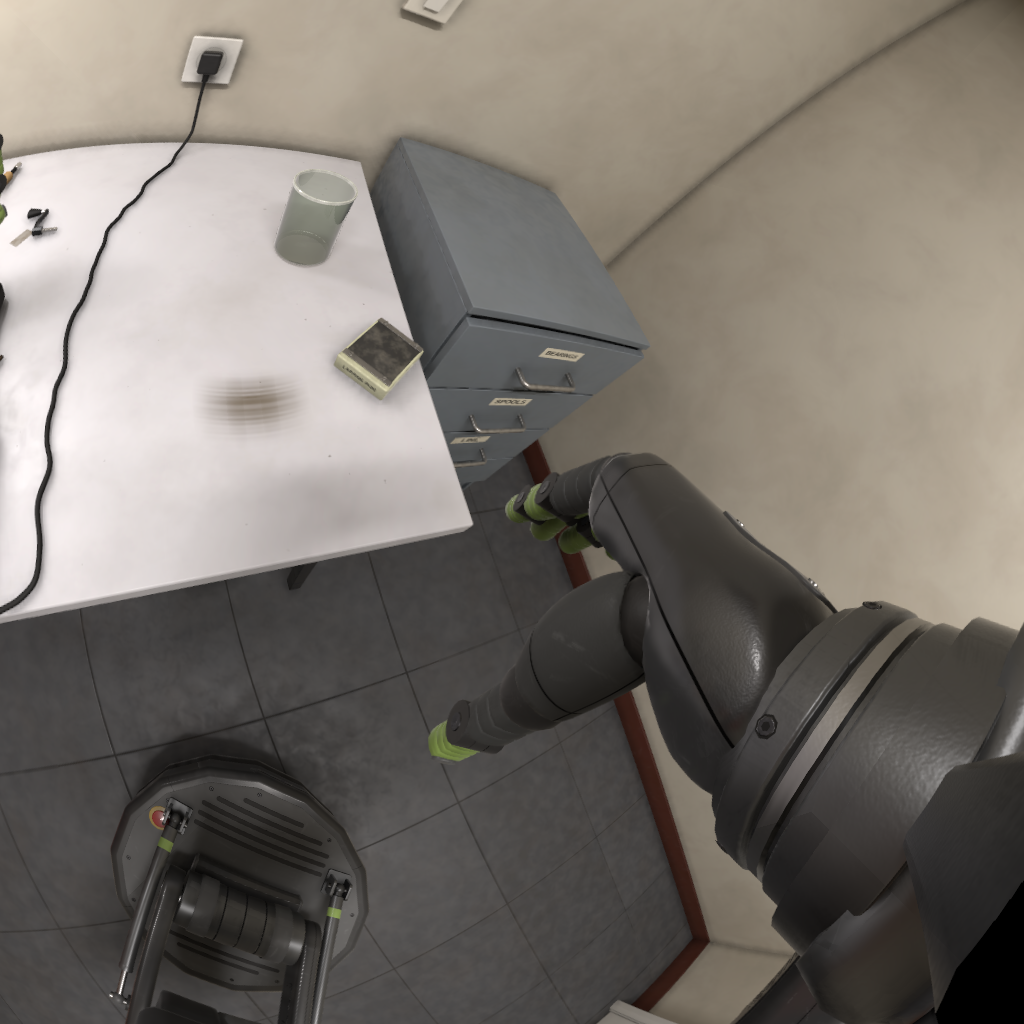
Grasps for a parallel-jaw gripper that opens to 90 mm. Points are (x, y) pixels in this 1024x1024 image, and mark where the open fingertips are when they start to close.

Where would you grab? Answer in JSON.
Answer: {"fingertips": [[349, 339], [407, 383]]}

